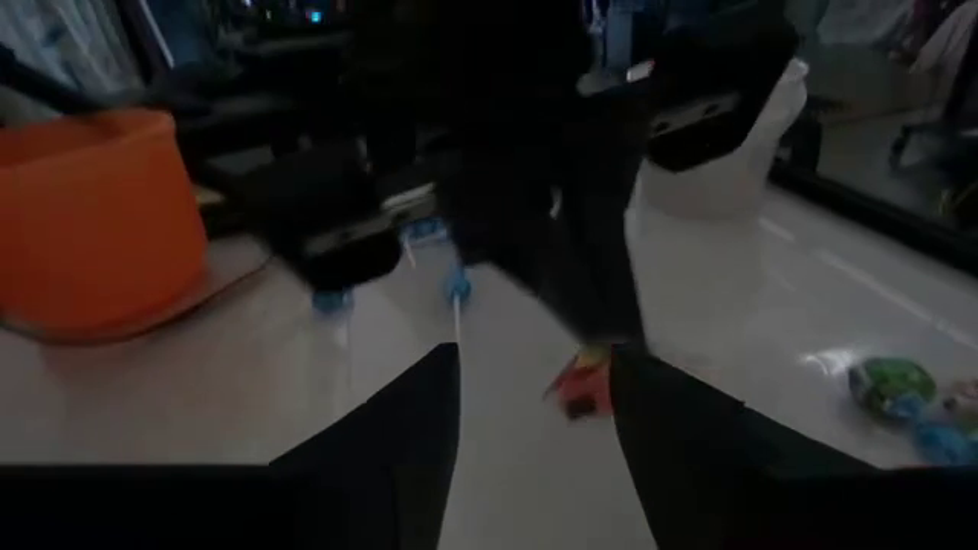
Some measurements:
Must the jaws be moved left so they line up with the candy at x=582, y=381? Nope.
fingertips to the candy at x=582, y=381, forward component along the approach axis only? 15.7 cm.
